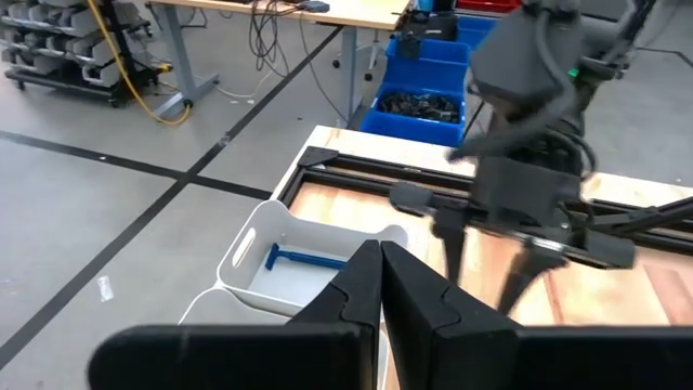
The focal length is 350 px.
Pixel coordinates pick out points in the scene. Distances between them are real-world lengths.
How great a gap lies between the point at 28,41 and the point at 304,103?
175.0 centimetres

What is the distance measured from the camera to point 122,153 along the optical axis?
1.977m

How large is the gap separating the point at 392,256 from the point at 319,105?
2.506 meters

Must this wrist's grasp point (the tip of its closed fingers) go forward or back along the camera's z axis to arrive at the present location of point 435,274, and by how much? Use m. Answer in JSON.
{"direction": "back", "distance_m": 0.029}

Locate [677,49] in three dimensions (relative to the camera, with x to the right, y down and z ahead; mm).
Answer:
(3393, -1540, 3599)

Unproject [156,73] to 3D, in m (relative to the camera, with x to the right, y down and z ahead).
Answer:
(-1.449, -0.939, 2.611)

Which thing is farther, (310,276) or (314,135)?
(314,135)

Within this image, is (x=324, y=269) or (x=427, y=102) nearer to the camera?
(x=324, y=269)

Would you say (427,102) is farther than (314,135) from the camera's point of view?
Yes

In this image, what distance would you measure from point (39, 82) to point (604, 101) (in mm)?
4081

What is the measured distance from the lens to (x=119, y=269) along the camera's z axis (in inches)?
55.02

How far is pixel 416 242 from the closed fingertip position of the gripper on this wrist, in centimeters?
41.8

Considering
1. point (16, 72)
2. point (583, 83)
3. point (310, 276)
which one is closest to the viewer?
point (583, 83)

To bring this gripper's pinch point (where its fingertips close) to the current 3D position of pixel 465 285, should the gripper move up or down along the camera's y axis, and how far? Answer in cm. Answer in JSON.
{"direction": "down", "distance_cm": 9.6}

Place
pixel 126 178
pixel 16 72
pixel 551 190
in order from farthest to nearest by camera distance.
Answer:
pixel 16 72
pixel 126 178
pixel 551 190

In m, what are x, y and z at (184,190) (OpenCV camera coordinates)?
(-0.834, -0.041, 1.768)

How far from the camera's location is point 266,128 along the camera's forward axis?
7.369 feet

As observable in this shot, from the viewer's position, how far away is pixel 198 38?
335.1 cm

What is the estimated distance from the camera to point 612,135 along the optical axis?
2345mm

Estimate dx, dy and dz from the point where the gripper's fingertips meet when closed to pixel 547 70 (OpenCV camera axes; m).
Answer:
(0.112, -0.097, 0.104)

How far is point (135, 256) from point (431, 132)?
1562 mm

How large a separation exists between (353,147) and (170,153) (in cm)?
167.7

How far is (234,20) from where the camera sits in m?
3.796

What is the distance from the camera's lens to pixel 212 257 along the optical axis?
4.785ft

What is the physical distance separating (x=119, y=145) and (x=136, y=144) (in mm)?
97

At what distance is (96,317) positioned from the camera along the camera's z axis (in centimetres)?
123.6

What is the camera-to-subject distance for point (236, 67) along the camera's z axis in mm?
2914
